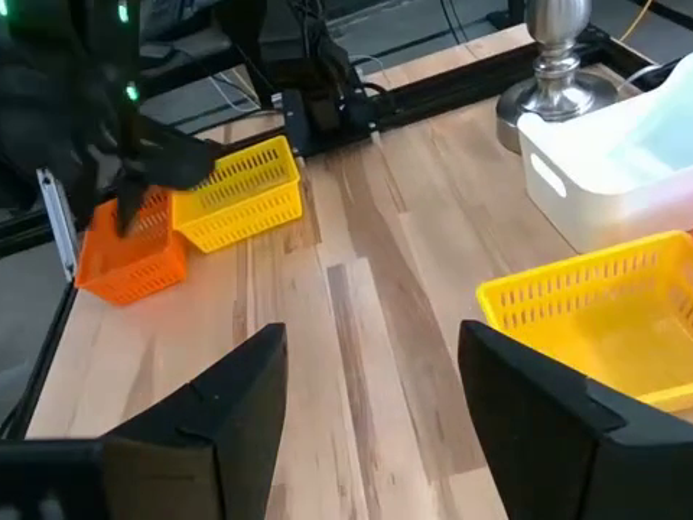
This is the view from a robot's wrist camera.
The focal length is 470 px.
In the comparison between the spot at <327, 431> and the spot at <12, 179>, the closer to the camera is the spot at <327, 431>.
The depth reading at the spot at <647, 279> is 357 mm.
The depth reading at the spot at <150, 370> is 455 mm.
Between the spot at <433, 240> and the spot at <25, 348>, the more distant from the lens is the spot at <25, 348>.
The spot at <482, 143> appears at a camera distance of 573 mm.
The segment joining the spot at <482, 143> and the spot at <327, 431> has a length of 390 mm.
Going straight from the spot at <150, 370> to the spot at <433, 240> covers 311 mm.
